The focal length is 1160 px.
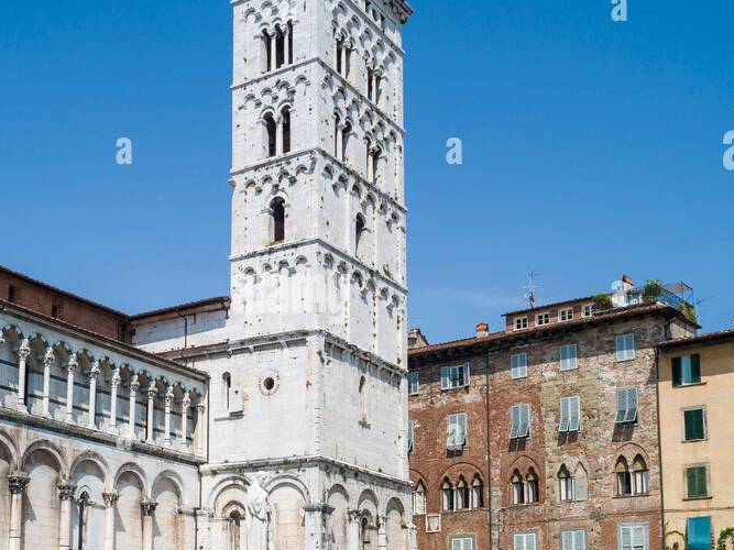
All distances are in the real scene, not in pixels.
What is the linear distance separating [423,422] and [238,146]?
16.5m

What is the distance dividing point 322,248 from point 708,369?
16566 millimetres

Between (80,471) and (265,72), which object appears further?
(265,72)

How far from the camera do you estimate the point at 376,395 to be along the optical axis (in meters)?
50.3

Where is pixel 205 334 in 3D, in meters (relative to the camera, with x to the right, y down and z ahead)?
(-7.01, 2.59, 50.08)

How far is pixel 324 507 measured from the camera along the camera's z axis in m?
44.6

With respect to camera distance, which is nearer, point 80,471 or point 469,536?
point 80,471

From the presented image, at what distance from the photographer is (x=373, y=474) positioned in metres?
48.6

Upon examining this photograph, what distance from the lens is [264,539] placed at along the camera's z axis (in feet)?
98.1

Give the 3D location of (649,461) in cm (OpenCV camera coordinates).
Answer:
(1184, 784, 4937)

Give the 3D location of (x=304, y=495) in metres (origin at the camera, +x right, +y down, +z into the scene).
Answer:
(-2.42, 8.53, 44.59)

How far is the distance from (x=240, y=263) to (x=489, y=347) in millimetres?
13401

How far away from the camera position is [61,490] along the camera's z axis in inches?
1553

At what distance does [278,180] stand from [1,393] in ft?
52.6

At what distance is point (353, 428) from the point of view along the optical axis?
48019 mm

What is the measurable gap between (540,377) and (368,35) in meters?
17.8

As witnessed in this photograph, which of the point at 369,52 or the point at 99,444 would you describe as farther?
the point at 369,52

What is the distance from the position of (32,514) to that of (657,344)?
88.2 ft

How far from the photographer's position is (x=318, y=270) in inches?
1852

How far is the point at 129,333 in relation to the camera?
52.4 meters

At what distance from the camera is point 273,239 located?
49469 millimetres
